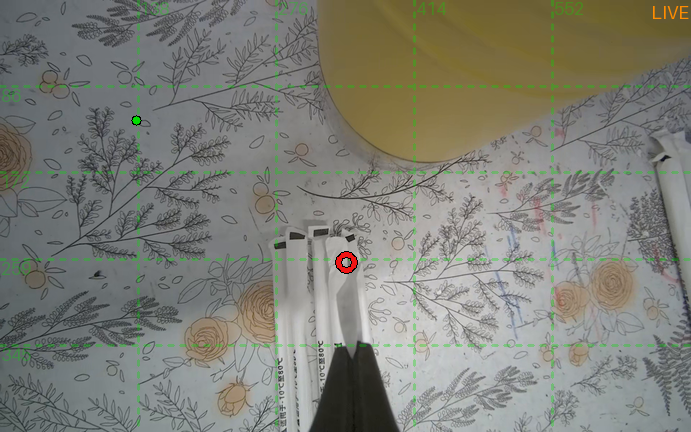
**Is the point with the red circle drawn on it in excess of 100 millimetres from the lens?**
yes

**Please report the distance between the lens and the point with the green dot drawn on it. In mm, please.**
It's about 153 millimetres away.

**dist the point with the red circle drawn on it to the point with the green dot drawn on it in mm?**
Roughly 158 millimetres in a straight line.

